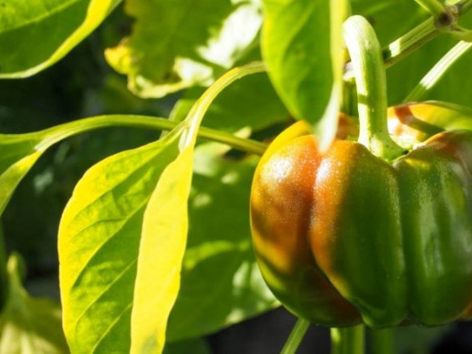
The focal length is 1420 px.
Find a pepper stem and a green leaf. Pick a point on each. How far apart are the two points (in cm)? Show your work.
Pepper stem: pixel (370, 87), depth ≈ 39.4 cm
Green leaf: pixel (218, 249), depth ≈ 54.8 cm
Gap across the image ≈ 7.3 cm
Depth gap = 54.8 - 39.4 = 15.4 cm
Straight-line distance = √(gap across the image² + depth gap²) = √(7.3² + 15.4²) = 17.0 cm
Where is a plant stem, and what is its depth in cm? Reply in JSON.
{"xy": [145, 124], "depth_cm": 43.7}
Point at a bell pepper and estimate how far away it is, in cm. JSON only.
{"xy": [391, 222], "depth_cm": 39.3}
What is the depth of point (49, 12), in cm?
44.2
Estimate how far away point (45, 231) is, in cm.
72.1
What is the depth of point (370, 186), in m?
0.389
